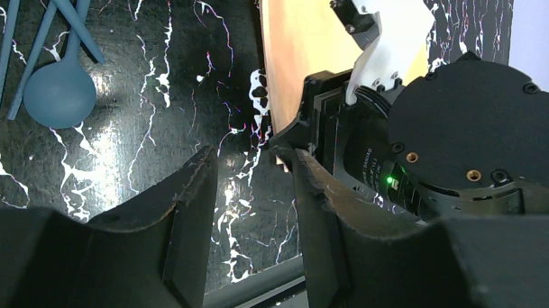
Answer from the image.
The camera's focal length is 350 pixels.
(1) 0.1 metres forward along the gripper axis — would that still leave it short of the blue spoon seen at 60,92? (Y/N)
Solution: N
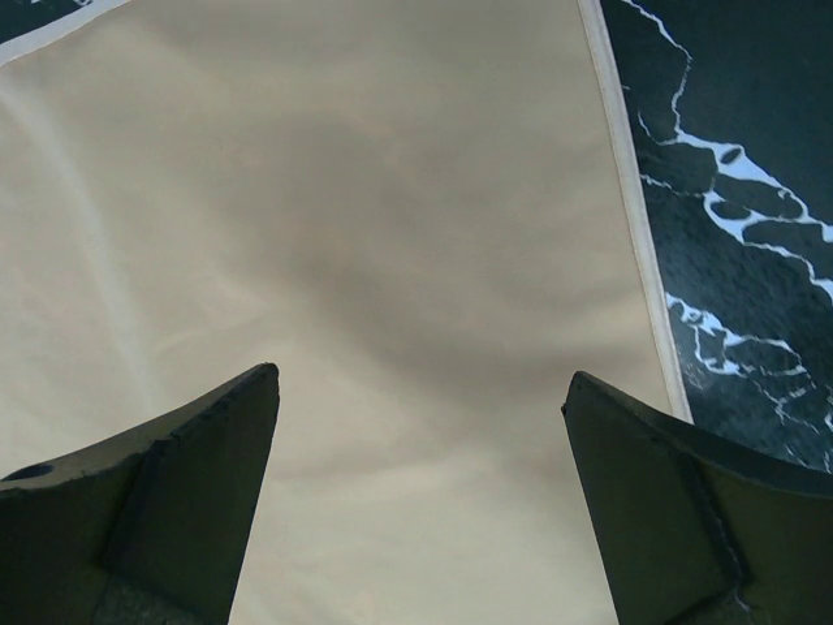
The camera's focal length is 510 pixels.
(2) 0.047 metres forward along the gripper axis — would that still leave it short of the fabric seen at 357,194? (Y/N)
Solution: Y
